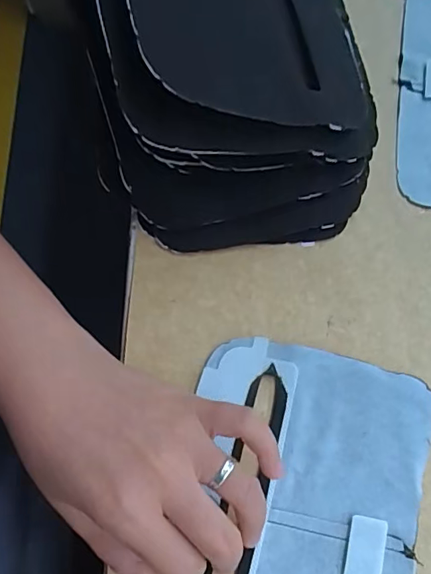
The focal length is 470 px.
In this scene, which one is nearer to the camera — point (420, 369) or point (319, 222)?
point (420, 369)

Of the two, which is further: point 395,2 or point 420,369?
point 395,2

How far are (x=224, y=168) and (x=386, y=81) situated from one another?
14.8 centimetres

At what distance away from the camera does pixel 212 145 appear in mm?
261

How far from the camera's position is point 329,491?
223mm

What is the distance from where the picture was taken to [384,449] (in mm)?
228

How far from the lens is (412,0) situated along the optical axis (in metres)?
0.38

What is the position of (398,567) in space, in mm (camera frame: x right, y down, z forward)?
(92, 140, 202)

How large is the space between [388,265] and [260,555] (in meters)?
0.18

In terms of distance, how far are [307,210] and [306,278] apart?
40mm

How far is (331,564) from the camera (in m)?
0.21

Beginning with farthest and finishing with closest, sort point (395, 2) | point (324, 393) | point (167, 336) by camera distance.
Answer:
point (395, 2) → point (167, 336) → point (324, 393)

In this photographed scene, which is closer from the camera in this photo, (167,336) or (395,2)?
(167,336)

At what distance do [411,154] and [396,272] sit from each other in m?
0.09

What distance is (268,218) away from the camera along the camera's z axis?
0.29 meters

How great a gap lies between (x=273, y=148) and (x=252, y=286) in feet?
0.24

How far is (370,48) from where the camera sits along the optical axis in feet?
1.18

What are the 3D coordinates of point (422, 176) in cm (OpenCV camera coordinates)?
(13.3, -6.7, 31.1)

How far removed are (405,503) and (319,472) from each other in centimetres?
4.8

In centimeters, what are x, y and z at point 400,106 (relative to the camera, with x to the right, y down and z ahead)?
(12.5, -11.4, 33.9)

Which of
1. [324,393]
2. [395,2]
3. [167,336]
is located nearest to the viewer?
[324,393]

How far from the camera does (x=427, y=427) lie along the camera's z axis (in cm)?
23.1

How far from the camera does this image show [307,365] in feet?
0.83
